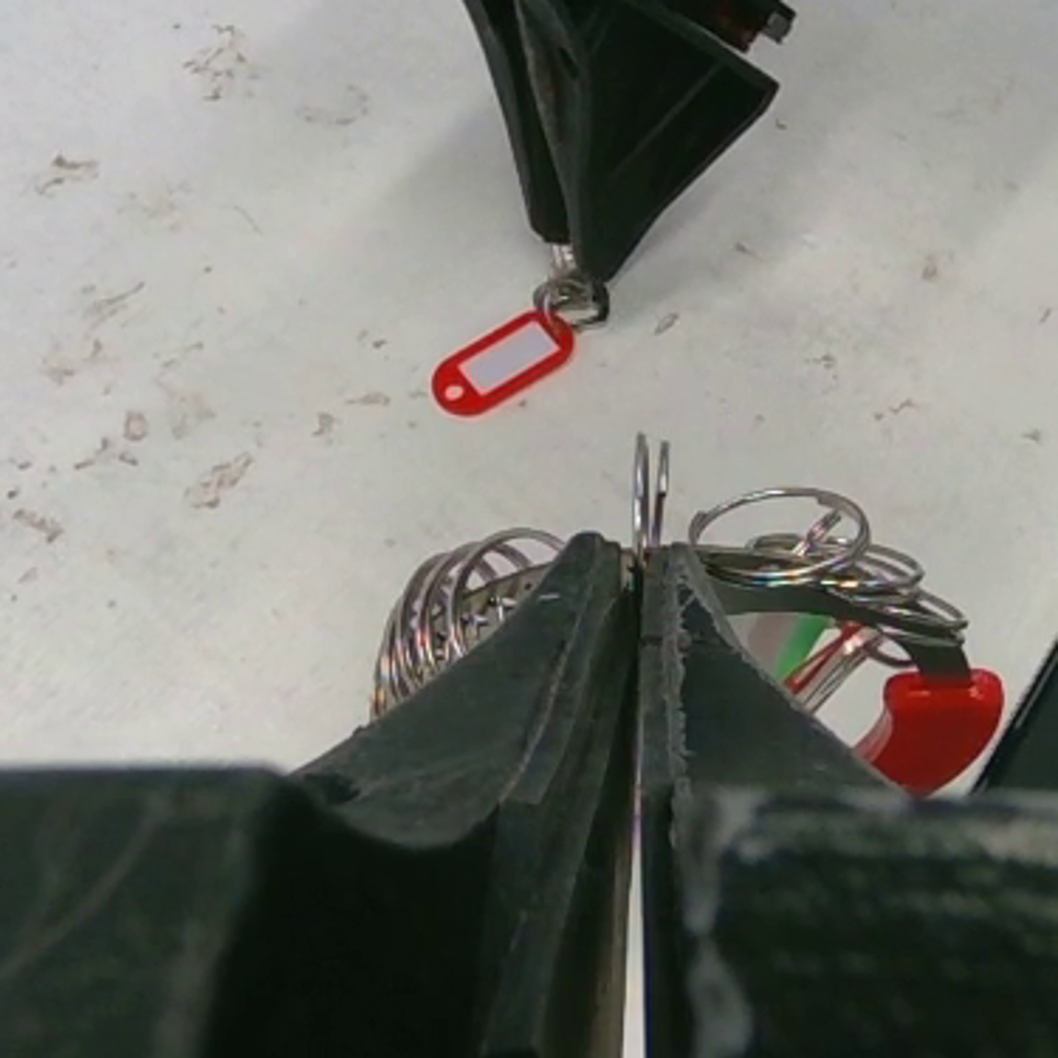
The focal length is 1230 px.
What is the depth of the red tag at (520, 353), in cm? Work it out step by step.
True size ≈ 4.9 cm
Opposite edges: (437, 403), (568, 325)
Apparent size = √((568 − 437)² + (403 − 325)²) = 152 px
Distance from the camera = focal length × true size / apparent size = 1230 × 4.9 / 152 = 39.7 cm
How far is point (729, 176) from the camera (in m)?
0.437
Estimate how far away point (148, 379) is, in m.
0.372
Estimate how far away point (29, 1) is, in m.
0.444
